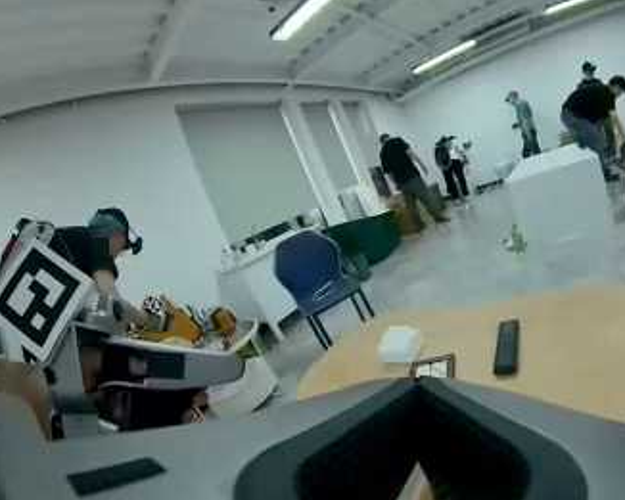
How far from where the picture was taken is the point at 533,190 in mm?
1661

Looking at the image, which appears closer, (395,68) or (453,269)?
(453,269)

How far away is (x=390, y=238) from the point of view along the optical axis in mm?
3815

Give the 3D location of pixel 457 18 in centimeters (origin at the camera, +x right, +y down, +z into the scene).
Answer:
(186.4, -348.9, 312.4)

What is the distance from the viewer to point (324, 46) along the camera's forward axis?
3162 millimetres

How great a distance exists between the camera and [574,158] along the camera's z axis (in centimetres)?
148.1

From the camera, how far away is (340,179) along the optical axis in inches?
176.62

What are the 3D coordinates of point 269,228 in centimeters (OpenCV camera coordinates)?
(-50.8, -24.4, 351.7)

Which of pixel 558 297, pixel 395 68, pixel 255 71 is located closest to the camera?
pixel 558 297

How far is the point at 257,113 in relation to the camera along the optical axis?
11.986 feet

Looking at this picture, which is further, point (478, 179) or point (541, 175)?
point (478, 179)

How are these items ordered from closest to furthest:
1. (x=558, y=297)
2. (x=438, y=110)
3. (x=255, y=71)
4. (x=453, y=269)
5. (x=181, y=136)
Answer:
(x=558, y=297)
(x=453, y=269)
(x=181, y=136)
(x=255, y=71)
(x=438, y=110)

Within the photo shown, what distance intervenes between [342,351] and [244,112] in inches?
134.66

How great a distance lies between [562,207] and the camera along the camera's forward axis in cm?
153.8

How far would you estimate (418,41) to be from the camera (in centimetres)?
364.3

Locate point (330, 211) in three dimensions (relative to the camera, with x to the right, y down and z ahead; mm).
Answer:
(246, -543, 4129)

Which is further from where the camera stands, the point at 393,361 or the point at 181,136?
the point at 181,136

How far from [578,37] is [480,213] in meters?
3.683

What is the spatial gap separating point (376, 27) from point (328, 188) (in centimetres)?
229.4

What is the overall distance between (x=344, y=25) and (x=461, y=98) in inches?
107.22

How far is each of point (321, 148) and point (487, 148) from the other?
2.967 m

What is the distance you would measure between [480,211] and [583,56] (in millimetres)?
3398

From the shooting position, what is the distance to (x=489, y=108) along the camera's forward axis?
4.030 meters
